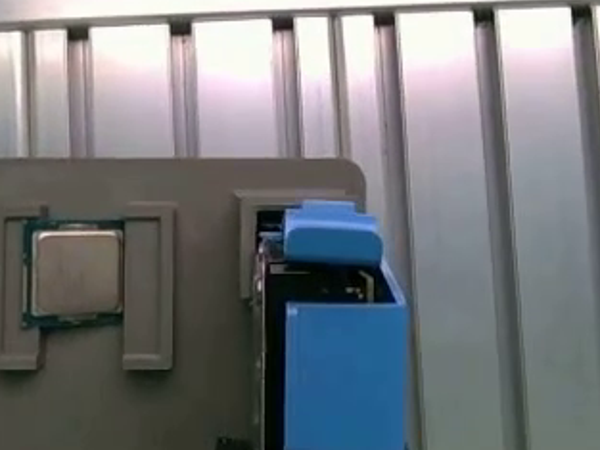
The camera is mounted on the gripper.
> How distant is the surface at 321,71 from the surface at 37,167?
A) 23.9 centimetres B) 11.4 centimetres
B
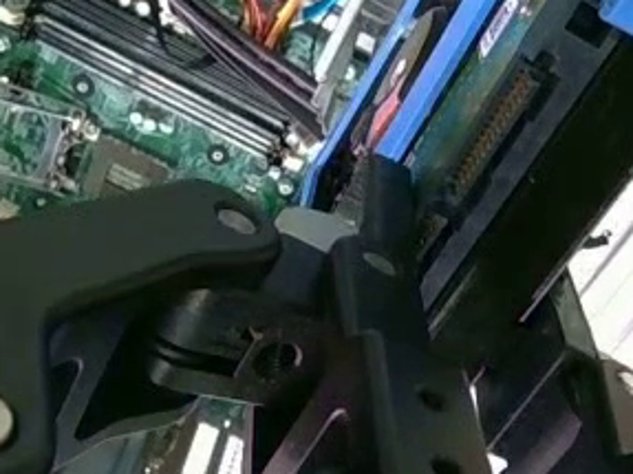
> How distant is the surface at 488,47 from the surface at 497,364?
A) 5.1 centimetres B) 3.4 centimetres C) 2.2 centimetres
A
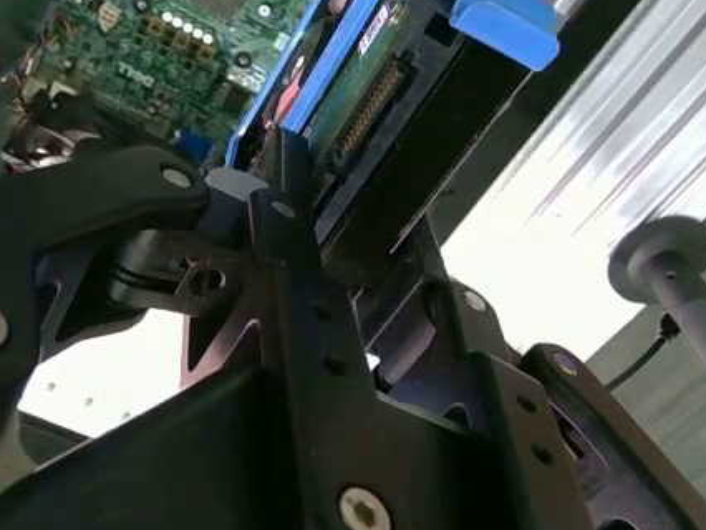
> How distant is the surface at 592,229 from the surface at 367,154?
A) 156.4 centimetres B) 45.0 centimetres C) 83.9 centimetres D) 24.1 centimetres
B
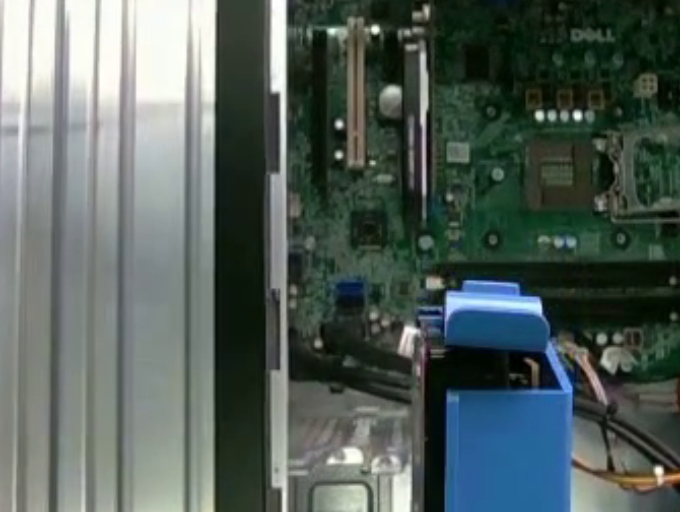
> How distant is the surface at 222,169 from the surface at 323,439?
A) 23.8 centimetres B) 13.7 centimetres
B
